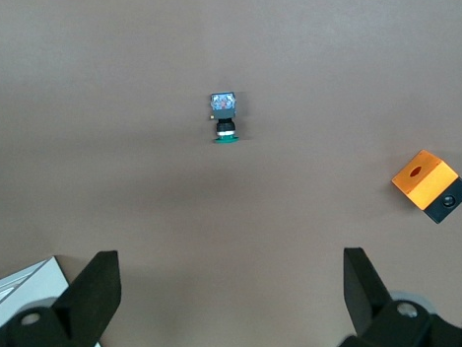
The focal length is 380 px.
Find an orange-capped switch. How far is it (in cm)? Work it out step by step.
Pixel: (427, 179)
Edges: (409, 162), (454, 207)
Size in the image = √((454 - 409)² + (207 - 162)²) = 64 px
True size ≈ 9.0 cm
Depth = focal length × true size / size in the image = 380 × 9.0 / 64 = 53.4 cm
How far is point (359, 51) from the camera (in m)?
0.595
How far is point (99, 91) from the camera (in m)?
0.621
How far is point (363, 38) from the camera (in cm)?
59.2
